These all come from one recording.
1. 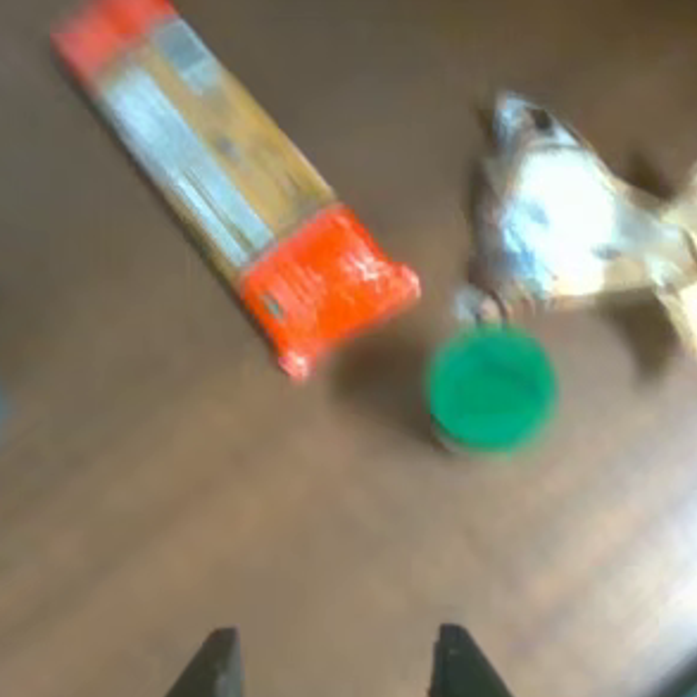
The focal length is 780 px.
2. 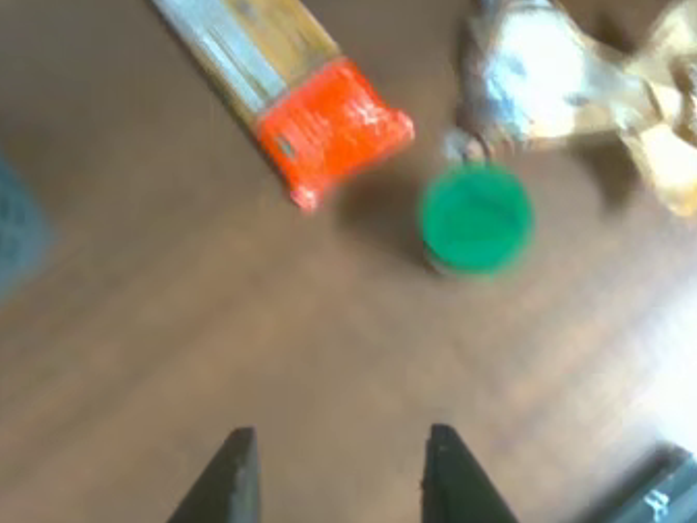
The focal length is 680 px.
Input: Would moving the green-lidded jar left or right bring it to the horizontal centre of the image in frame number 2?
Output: left
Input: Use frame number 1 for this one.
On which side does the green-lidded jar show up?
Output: right
